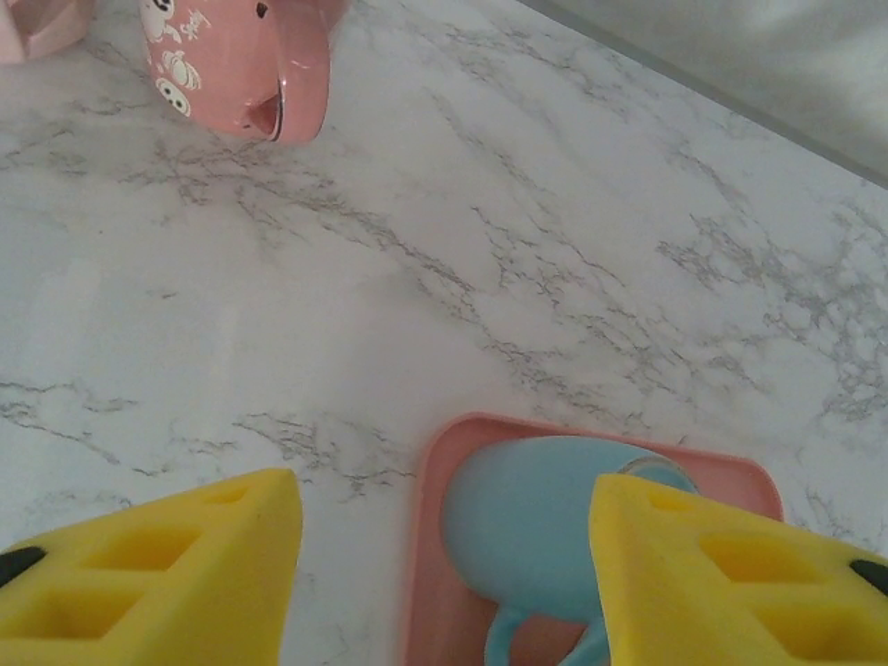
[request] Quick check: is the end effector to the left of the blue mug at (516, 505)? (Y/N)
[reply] Y.
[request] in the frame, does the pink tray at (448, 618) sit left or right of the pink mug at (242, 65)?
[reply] Right.
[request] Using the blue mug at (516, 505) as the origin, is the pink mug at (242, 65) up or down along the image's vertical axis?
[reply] Up.
